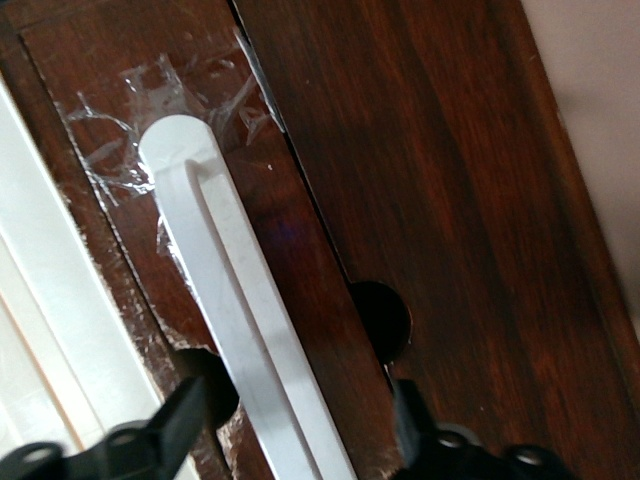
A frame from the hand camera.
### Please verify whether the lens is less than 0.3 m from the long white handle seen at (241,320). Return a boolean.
True

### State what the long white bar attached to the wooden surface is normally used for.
pulling something open

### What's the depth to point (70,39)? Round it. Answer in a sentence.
The estimated depth of point (70,39) from the camera is 0.15 m.

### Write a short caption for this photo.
White handle taped to dark wood

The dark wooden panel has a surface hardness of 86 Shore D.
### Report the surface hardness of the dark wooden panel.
86 Shore D

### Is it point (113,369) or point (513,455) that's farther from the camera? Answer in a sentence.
Between point (113,369) and point (513,455), the greater distance from the camera belongs to point (113,369).

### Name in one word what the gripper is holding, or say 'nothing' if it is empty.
nothing

